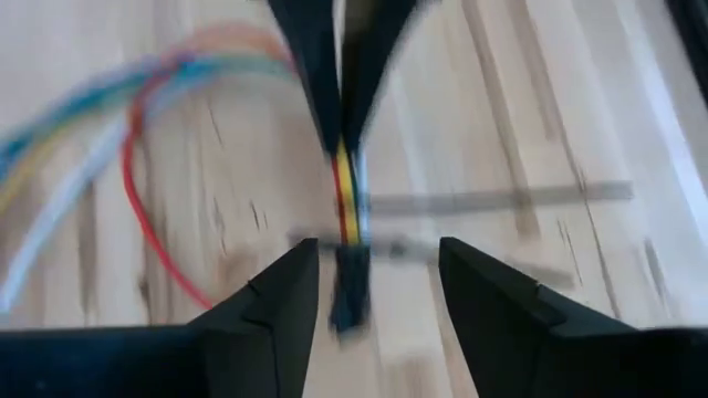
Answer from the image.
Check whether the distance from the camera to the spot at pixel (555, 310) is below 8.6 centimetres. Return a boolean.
true
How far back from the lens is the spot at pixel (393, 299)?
The spot at pixel (393, 299) sits about 0.221 metres away.
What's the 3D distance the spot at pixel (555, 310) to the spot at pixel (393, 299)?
Looks like 0.163 metres.
